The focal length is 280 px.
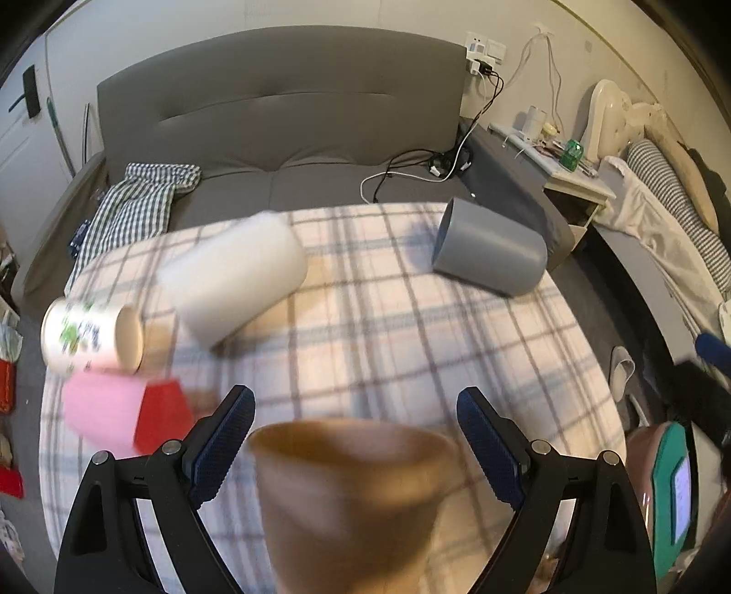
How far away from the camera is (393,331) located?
0.732 ft

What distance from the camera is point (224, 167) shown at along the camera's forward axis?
68.7 centimetres

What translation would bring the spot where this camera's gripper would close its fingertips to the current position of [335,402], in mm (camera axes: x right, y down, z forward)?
(-14, 27, 56)

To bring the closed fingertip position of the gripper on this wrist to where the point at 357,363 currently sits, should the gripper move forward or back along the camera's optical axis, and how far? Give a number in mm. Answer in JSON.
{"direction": "forward", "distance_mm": 75}

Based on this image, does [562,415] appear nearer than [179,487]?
No

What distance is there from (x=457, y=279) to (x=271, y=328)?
179mm

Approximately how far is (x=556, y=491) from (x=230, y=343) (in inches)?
8.58

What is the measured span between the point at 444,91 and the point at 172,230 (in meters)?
0.850

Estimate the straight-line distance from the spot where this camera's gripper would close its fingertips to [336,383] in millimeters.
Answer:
68

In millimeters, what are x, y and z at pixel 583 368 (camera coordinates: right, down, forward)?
(234, 58, 214)

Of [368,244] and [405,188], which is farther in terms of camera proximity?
[405,188]

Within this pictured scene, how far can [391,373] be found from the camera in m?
0.203

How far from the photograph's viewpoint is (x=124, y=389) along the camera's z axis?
114 mm

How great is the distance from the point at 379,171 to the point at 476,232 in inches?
24.96

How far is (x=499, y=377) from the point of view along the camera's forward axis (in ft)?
0.676

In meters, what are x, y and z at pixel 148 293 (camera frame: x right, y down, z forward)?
(-0.203, -0.019, 0.221)

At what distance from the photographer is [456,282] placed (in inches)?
10.25

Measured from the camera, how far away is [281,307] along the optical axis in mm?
227

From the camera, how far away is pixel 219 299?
16.6cm

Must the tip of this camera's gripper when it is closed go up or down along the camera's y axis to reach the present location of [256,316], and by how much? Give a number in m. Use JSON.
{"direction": "up", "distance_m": 0.032}

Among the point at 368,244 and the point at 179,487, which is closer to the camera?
the point at 179,487

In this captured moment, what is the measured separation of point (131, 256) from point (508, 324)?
412mm

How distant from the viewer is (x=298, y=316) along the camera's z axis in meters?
0.224

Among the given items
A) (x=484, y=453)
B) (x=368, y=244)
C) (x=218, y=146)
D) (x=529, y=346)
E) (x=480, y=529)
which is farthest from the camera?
(x=218, y=146)

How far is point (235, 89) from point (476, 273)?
77.0 cm

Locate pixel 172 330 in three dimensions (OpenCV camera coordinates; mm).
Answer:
(-157, 15, 204)

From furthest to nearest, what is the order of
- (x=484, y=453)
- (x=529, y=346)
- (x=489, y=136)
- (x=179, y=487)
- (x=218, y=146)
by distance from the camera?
1. (x=489, y=136)
2. (x=218, y=146)
3. (x=529, y=346)
4. (x=484, y=453)
5. (x=179, y=487)
